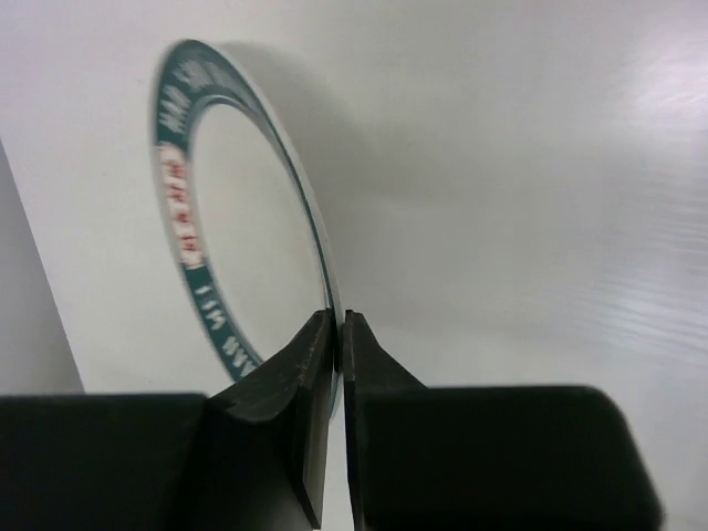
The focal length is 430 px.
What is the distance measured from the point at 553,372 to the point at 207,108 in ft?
0.652

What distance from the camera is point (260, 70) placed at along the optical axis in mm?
201

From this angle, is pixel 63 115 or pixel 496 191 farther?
pixel 63 115

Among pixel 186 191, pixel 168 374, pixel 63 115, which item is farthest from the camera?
pixel 168 374

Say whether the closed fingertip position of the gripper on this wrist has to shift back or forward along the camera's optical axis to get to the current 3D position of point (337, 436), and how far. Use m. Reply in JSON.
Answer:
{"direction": "back", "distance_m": 0.104}

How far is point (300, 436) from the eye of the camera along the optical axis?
6.7 centimetres

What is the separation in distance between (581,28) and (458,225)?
0.081 m

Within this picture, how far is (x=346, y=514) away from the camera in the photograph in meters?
0.306

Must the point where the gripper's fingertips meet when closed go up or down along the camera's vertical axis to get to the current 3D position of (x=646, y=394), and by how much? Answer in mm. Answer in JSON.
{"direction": "down", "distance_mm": 35}

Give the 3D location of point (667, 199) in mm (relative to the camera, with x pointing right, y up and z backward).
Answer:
(108, 23, -149)

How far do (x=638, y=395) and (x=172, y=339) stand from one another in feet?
0.957

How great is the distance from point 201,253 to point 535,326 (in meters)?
0.180

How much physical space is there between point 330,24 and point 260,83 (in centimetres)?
4.5

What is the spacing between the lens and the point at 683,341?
6.49 inches

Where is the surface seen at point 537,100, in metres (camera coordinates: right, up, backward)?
(0.064, 0.059, -0.154)

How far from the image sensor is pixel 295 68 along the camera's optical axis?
192 mm

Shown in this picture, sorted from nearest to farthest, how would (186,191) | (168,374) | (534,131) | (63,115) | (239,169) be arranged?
(534,131), (239,169), (186,191), (63,115), (168,374)

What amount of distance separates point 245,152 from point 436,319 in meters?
0.119

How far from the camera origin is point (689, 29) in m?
0.129

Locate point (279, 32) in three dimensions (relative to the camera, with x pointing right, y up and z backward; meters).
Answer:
(-0.035, 0.103, -0.189)

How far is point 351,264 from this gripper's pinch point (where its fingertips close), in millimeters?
71

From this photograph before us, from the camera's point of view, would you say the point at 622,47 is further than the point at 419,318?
No

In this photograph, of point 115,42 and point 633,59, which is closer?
point 633,59

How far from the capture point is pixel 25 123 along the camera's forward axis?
0.302 m

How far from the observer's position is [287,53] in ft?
0.628

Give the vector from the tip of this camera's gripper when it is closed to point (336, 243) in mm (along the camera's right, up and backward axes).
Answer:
(-4, 30, -68)

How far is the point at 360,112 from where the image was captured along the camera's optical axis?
186 millimetres
